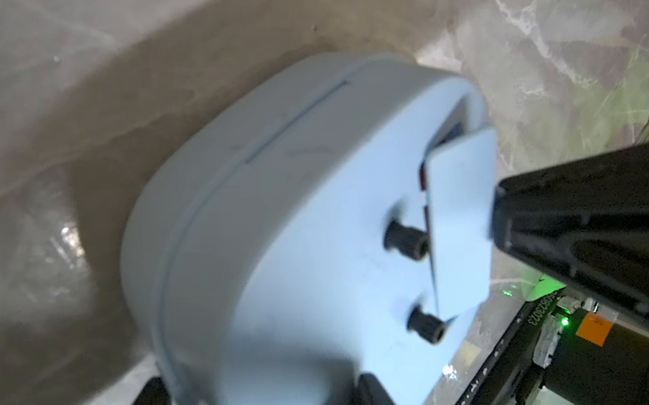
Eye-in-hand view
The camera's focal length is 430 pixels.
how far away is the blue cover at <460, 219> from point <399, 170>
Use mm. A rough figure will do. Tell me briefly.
Around 28 millimetres, point to point.
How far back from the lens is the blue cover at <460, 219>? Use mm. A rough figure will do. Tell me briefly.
That's 108 millimetres.
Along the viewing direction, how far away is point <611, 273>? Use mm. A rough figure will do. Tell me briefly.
Estimated at 110 millimetres.
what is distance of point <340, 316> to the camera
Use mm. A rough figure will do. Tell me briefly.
Around 88 millimetres.
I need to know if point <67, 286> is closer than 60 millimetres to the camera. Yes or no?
no
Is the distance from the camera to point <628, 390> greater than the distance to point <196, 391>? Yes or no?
yes
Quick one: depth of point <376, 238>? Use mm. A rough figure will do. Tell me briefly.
88 millimetres from the camera.
